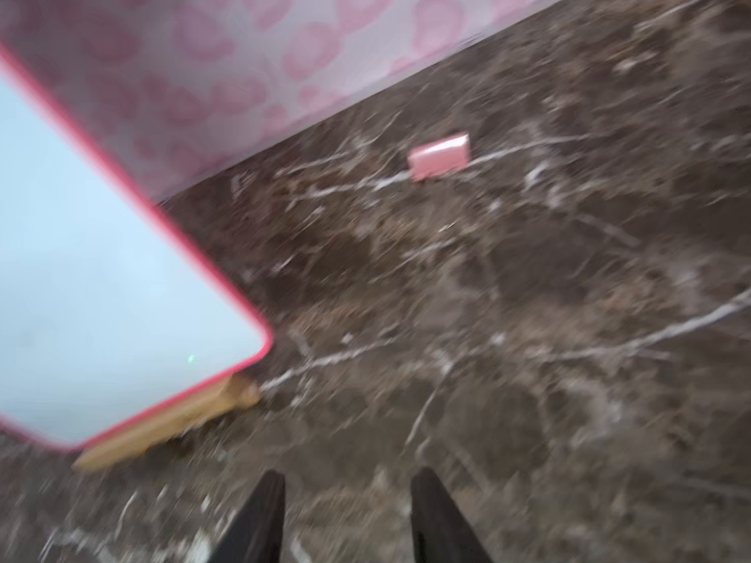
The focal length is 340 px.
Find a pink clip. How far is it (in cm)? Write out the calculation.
Location: (443, 157)
Endpoints: (410, 167), (469, 149)
Apparent size = sqrt((469 - 410)^2 + (167 - 149)^2) = 62 px
True size: about 5.3 cm
Depth = focal length * true size / apparent size = 340 * 5.3 / 62 = 29.1 cm
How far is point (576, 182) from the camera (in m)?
0.265
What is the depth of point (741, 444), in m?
0.184
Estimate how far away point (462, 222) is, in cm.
29.6
